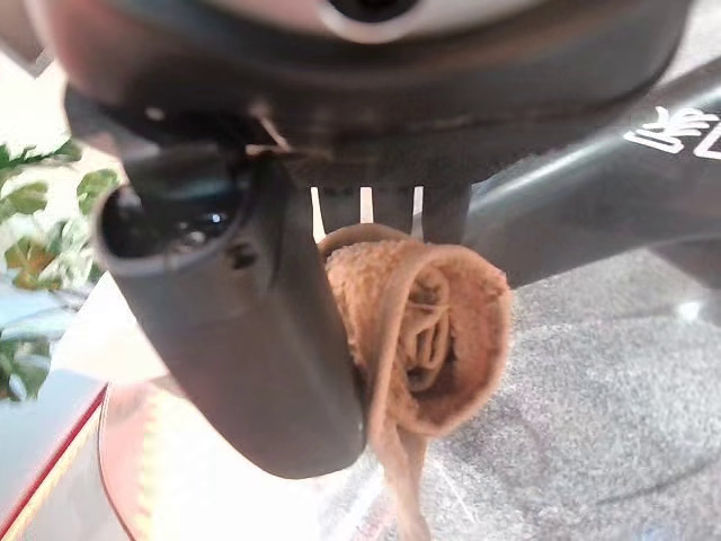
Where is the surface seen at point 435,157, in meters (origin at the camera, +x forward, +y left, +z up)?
(0.059, -0.013, 0.022)

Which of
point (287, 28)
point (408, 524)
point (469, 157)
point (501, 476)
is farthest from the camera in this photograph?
point (501, 476)

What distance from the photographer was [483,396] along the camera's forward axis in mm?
88

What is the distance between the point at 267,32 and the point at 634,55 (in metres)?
0.05

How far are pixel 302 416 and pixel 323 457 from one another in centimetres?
1.6

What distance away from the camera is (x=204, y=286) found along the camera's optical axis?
5.1cm

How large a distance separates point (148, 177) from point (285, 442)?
0.187ft

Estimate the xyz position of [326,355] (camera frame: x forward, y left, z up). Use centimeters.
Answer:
(6.6, 0.6, -1.4)

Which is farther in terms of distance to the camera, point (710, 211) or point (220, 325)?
point (710, 211)

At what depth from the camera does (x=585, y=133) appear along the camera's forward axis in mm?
60

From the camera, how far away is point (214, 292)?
0.05 m

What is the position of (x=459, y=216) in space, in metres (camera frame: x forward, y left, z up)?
(0.101, -0.030, 0.020)

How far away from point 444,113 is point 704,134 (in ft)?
0.51

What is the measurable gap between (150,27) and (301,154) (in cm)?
2.4

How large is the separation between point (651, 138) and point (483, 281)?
12.8cm

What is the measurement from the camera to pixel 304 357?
0.204 ft

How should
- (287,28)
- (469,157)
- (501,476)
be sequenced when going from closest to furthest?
(287,28), (469,157), (501,476)

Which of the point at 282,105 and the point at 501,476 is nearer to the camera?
the point at 282,105

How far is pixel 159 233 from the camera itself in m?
0.05

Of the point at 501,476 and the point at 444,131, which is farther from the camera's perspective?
the point at 501,476

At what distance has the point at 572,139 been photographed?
0.06 metres

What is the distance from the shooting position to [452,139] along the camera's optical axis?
0.177ft

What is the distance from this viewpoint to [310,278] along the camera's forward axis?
6.1 centimetres
